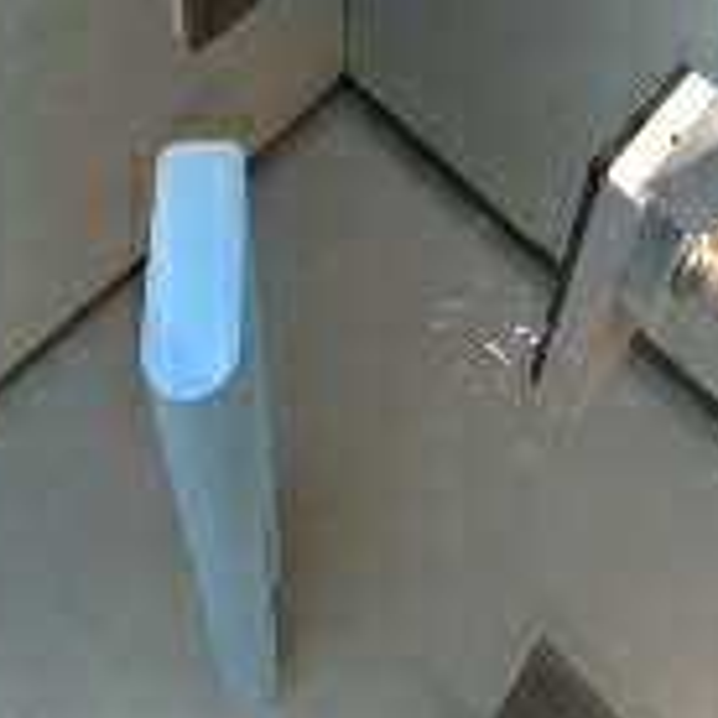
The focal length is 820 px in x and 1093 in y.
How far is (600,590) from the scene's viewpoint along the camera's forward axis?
0.303 metres

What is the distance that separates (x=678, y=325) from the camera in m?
0.335

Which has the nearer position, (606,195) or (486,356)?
(606,195)

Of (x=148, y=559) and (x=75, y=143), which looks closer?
(x=148, y=559)

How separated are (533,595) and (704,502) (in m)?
0.076

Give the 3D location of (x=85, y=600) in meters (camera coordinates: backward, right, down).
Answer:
(-0.294, -0.100, 0.066)

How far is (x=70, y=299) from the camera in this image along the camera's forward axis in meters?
0.338

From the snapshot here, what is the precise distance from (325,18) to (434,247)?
106 mm

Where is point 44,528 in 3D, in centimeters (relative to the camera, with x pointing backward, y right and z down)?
(-30.6, -12.0, 4.8)

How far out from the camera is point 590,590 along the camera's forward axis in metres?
0.303

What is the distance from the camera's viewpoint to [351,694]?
0.283 metres

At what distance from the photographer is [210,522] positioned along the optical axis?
0.189 metres

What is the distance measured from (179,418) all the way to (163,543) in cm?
15.6

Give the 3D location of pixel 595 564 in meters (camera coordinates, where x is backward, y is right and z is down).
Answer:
(-0.307, 0.087, 0.057)

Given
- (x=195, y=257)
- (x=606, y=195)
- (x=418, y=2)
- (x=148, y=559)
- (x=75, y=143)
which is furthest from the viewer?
(x=418, y=2)

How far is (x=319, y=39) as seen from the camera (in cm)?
39.9

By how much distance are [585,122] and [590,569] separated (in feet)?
0.457

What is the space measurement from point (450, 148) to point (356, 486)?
13.7cm

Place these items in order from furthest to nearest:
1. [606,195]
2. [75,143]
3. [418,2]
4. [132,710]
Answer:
[418,2]
[75,143]
[132,710]
[606,195]

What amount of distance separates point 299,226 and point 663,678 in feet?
0.671

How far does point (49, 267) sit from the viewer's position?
1.091 feet

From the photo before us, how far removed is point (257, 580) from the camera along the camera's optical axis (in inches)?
8.59

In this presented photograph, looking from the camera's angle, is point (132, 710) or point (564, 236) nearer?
point (132, 710)
